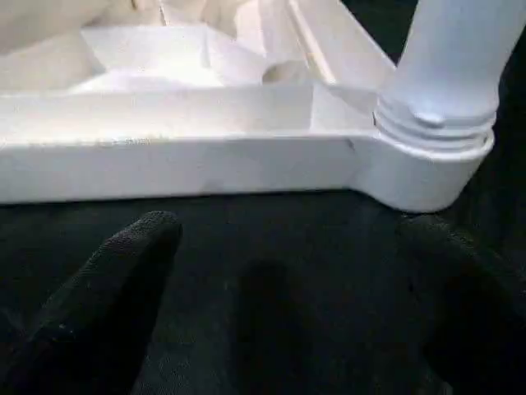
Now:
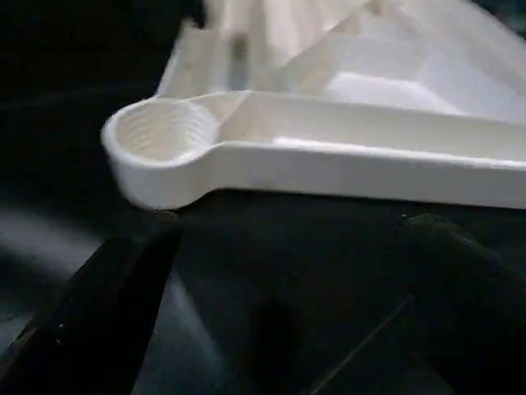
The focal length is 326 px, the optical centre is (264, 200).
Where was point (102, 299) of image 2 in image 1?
on the gripper
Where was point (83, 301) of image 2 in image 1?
on the gripper
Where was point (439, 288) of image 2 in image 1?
on the gripper
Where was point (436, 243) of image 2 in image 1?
on the gripper
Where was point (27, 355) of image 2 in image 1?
on the gripper
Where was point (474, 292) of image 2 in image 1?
on the gripper
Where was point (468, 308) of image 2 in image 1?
on the gripper
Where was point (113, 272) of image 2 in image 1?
on the gripper
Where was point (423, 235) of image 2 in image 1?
on the gripper
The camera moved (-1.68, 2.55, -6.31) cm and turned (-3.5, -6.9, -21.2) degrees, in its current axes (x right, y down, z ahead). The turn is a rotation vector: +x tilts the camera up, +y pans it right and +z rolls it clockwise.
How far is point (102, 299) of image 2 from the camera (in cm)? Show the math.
Match in image 1: it moves with the camera, so can't triangulate
Estimated depth ≈ 6.8 cm
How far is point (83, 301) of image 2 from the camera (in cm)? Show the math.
Match in image 1: it moves with the camera, so can't triangulate
Estimated depth ≈ 6.6 cm
